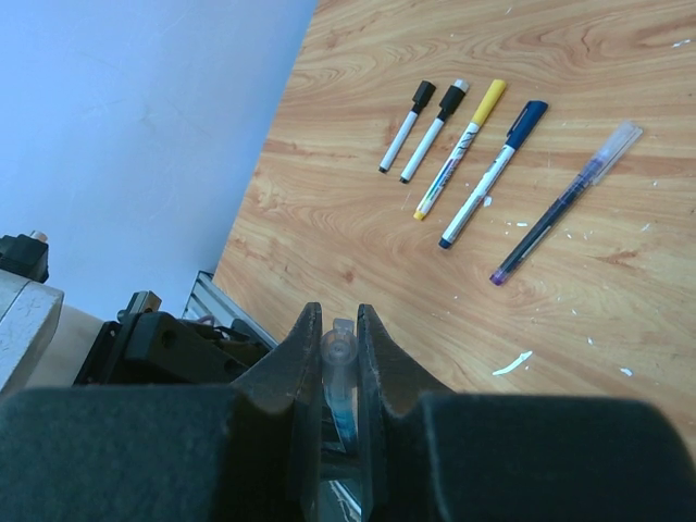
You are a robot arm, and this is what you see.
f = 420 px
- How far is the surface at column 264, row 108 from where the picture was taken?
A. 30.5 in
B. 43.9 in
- A
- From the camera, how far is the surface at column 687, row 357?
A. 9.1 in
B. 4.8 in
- A
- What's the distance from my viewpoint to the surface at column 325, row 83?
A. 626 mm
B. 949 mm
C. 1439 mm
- A
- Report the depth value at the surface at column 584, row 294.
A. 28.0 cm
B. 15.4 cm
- A
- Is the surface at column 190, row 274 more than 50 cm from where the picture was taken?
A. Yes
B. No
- A
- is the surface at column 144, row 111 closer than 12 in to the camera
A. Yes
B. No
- B
